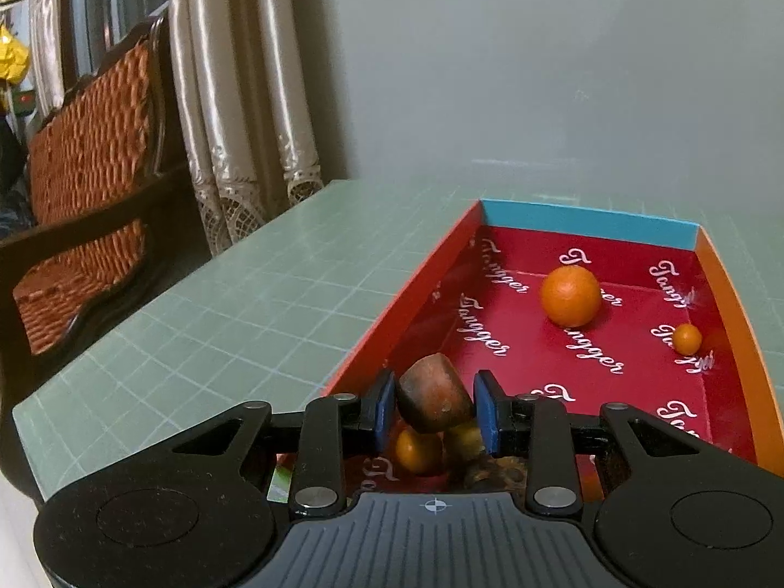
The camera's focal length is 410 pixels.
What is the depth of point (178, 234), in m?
0.633
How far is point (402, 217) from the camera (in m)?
0.434
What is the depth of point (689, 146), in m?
0.414
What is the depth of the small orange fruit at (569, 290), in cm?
24.7
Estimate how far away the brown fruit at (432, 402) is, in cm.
14.0
